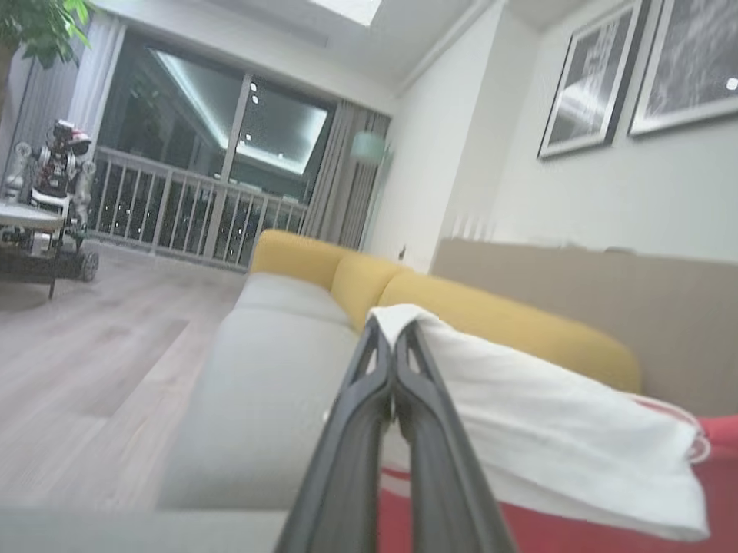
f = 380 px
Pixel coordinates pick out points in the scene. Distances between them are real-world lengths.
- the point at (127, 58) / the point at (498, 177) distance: 11.8 feet
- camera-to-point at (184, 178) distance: 12.4 feet
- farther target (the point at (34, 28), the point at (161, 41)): the point at (161, 41)
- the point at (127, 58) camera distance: 11.7 feet
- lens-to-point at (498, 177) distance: 6.9 feet
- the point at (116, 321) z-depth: 6.7 feet
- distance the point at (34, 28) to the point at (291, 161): 6.9 feet
